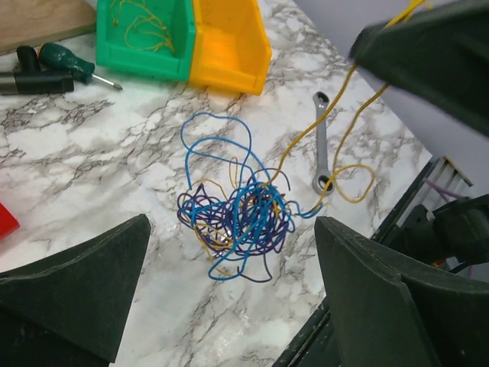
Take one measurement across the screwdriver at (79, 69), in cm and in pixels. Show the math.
Physical size ≈ 2.7 cm
Endpoints: (75, 80), (84, 60)
Apparent size = √((84 − 75)² + (80 − 60)²) = 22 px
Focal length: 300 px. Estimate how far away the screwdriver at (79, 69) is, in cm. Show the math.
Distance = focal length × physical size ÷ apparent size = 300 × 2.7 ÷ 22 = 36.8 cm
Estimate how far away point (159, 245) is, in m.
0.338
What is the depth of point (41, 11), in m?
0.396
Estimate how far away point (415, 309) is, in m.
0.064
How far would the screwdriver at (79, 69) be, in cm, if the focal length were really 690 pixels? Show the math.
Distance = focal length × physical size ÷ apparent size = 690 × 2.7 ÷ 22 = 84.7 cm
